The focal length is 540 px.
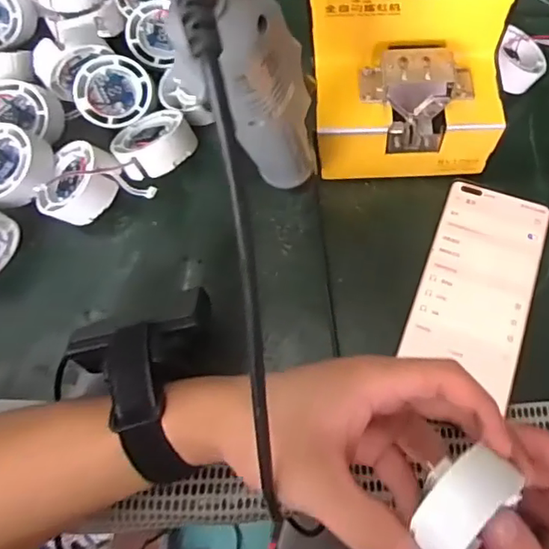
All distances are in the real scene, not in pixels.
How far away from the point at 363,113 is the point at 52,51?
24.0 centimetres

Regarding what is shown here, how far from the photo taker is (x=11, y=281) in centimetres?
42.2

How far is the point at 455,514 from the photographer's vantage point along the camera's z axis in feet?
0.80

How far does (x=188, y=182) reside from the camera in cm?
41.9

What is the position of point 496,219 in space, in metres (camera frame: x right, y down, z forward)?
(0.160, -0.042, 0.366)

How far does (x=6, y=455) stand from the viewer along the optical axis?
1.086 ft

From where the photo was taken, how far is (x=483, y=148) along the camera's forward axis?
1.166ft

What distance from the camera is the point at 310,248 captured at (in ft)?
1.29

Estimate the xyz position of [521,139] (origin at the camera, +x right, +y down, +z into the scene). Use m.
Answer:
(0.198, -0.109, 0.392)

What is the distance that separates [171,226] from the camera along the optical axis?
41.6cm

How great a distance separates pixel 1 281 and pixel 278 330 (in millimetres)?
196

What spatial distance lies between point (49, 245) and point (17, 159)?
6.4 centimetres

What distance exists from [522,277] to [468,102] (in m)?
0.12

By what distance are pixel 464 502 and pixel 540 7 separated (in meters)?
0.40

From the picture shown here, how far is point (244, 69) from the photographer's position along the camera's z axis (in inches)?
6.95

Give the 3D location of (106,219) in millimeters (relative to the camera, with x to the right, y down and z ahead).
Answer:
(-114, -47, 411)

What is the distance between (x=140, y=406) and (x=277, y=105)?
0.17 m

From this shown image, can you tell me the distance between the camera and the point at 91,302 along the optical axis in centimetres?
41.1
